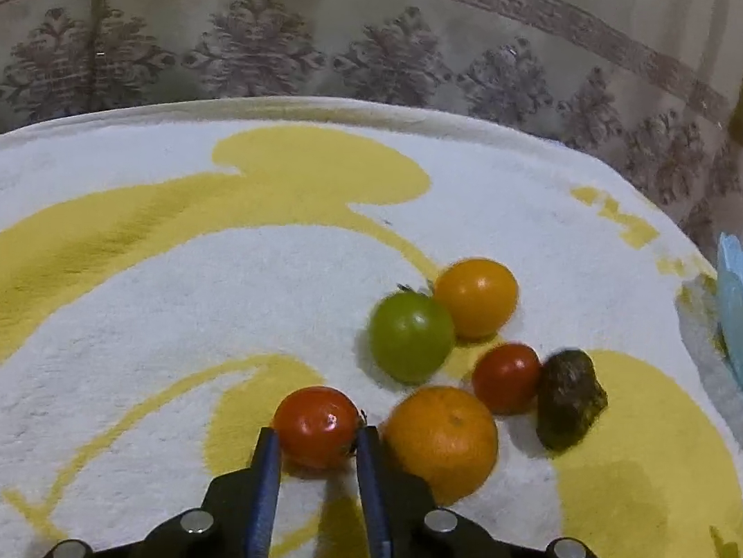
In the wrist camera image, does the smaller orange fruit at 444,438 need to be moved right or left to be at the small red tomato at 316,423? -> left
Which horizontal direction in the frame leads the smaller orange fruit at 444,438 to the dark wrinkled fruit at 570,394? -> right
If the small red tomato at 316,423 were slid to the green tomato at 409,326, which way would it move in the image, down or up? -> up
Imagine someone sliding the dark wrinkled fruit at 570,394 over to the green tomato at 409,326. Right or left, in the image? -> left
Is the width of the green tomato at 409,326 too great for fingers that open to 50 mm? Reply YES or NO. -> NO
